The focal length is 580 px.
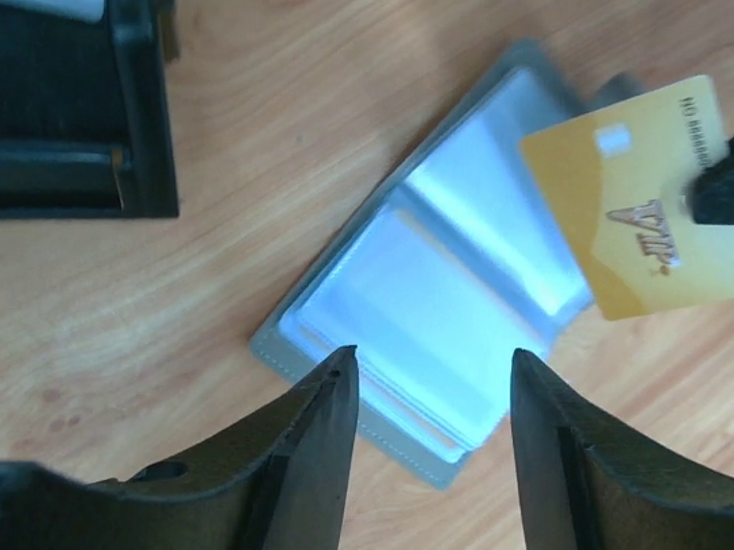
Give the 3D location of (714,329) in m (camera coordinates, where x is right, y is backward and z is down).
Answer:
(0.177, -0.277, 0.028)

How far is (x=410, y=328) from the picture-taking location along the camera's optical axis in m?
0.224

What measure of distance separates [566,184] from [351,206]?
85 mm

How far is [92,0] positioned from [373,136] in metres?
0.099

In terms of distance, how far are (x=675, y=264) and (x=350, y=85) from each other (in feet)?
0.438

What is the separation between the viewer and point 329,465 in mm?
111

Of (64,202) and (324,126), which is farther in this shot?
(324,126)

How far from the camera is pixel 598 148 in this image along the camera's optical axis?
16.4 cm

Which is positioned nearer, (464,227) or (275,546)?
(275,546)

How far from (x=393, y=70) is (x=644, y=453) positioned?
183 millimetres

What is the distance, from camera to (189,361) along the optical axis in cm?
21.9

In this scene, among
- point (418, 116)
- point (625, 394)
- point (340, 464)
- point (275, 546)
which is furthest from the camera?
point (625, 394)

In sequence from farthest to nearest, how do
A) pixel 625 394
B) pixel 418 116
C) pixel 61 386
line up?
pixel 625 394
pixel 418 116
pixel 61 386

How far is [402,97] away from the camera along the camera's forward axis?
22.9 centimetres

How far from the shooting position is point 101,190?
0.577ft

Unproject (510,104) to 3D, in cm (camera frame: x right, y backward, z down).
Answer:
(5.4, -21.4, -6.3)

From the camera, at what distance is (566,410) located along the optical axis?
9.8 centimetres

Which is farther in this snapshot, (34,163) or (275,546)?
(34,163)

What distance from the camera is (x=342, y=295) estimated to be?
0.217 metres

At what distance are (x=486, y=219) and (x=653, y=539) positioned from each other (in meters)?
0.185

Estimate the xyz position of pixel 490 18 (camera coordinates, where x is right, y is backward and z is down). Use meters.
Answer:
(0.050, -0.235, -0.104)

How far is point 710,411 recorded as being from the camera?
28.2 centimetres

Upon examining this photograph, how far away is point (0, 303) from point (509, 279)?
180 mm
